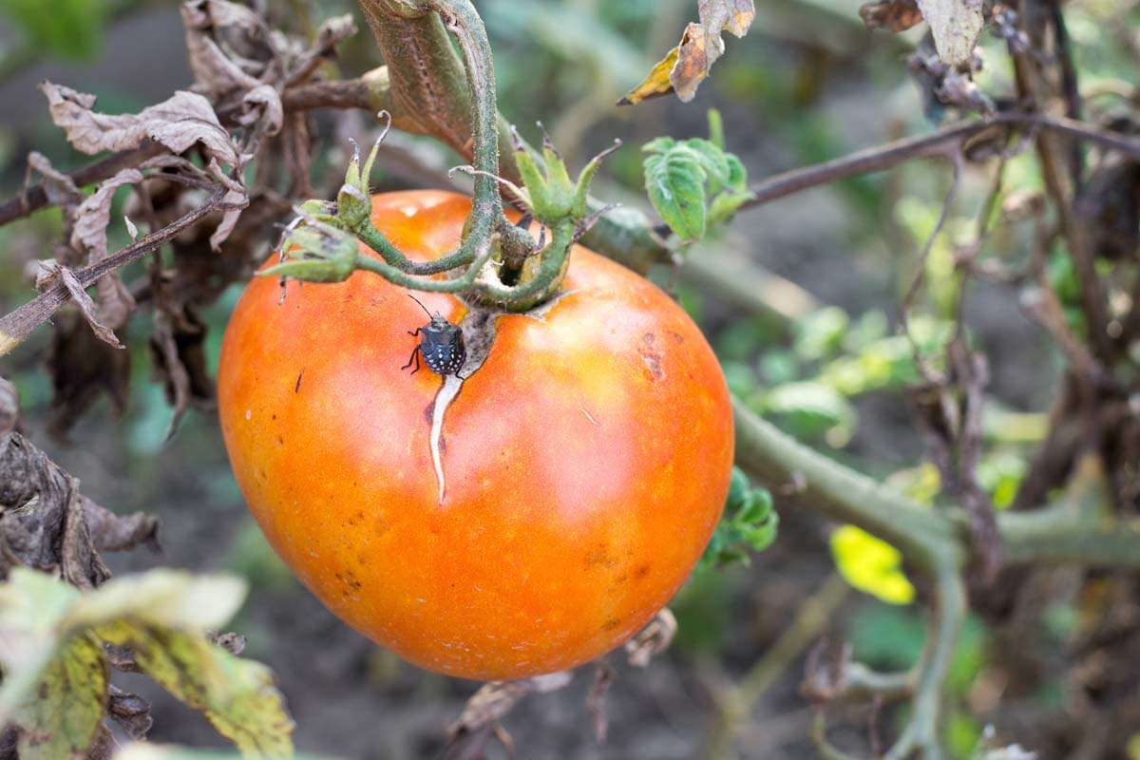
**How much is the width of the ripe orange tomato near (514,456) (centimeters)? A rough figure will do.**
The ripe orange tomato near (514,456) is approximately 8 cm in width.

**Which is the more distant of the withered leaf near (141,126) and the yellowing leaf near (161,601)?**
In terms of distance to the camera, between the withered leaf near (141,126) and the yellowing leaf near (161,601) the larger belongs to the withered leaf.

**Compute the depth of the black and white spotted insect near (438,346) in camera coordinates. (Unit: centimeters) A rough figure will do.**
The black and white spotted insect near (438,346) lies at roughly 29 cm from the camera.

